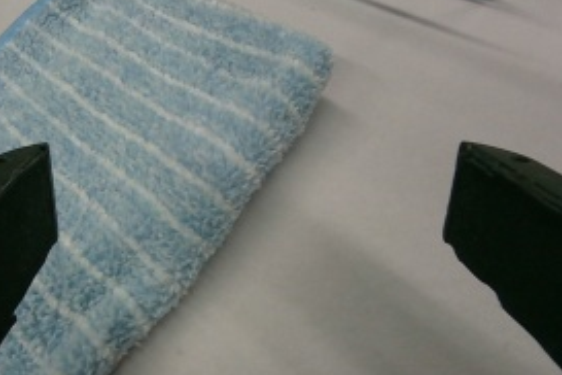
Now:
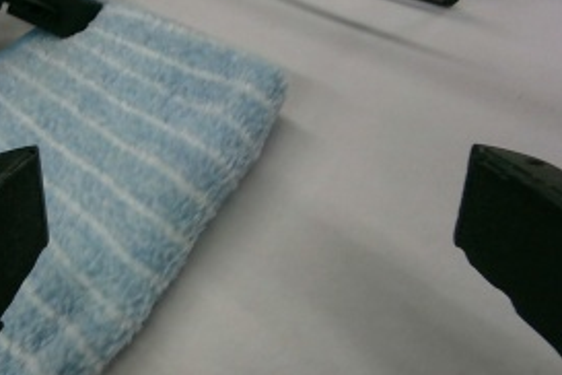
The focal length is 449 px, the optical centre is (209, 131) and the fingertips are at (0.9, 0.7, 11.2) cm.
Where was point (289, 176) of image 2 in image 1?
[331, 150]
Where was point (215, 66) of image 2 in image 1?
[261, 42]
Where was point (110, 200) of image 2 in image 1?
[156, 168]
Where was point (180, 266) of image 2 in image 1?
[225, 235]
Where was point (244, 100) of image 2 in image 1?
[292, 74]
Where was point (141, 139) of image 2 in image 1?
[186, 110]
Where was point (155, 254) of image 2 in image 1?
[204, 221]
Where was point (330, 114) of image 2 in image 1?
[370, 95]
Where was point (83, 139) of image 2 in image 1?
[126, 108]
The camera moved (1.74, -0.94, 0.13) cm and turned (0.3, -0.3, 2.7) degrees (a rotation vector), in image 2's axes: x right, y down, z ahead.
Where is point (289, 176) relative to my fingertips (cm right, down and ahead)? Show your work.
Same point in image 1: (331, 150)
Lens distortion: small
Corrected for the turn = (331, 150) rotated by (-0.3, 0.3, -2.7) degrees = (334, 147)
Parallax in x = 334 - 289 = 45 px
Pixels from centre = 334 - 209 = 125 px
Depth = (focal length × move right - pixels from centre × move ahead) / parallax = (449 × 1.74 - 125 × 0.13) / 45 = (781.26 - 16.25) / 45 = 765.01 / 45 = 17.0 cm
Right of the camera = (x - centre x) × depth / focal length = (289 - 209) × 17.0 / 449 = 3.0 cm
Down from the camera = (y - centre y) × depth / focal length = (176 - 131) × 17.0 / 449 = 1.7 cm
From the fingertips = (right, down, depth) - fingertips = (3.0, 1.7, 17.0) - (0.9, 0.7, 11.2) = (2.1, 1.0, 5.8) cm
Is that point where the fingertips would close? no
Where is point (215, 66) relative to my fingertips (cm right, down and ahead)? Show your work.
Same point in image 1: (261, 42)
Lens distortion: small
Corrected for the turn = (261, 42) rotated by (-0.3, 0.3, -2.7) degrees = (259, 42)
Parallax in x = 259 - 215 = 44 px
Pixels from centre = 259 - 209 = 50 px
Depth = (focal length × move right - pixels from centre × move ahead) / parallax = (449 × 1.74 - 50 × 0.13) / 44 = (781.26 - 6.5) / 44 = 774.76 / 44 = 17.6 cm
Right of the camera = (x - centre x) × depth / focal length = (215 - 209) × 17.6 / 449 = 0.2 cm
Down from the camera = (y - centre y) × depth / focal length = (66 - 131) × 17.6 / 449 = -2.5 cm
From the fingertips = (right, down, depth) - fingertips = (0.2, -2.5, 17.6) - (0.9, 0.7, 11.2) = (-0.7, -3.2, 6.4) cm
Is that point where the fingertips would close? no
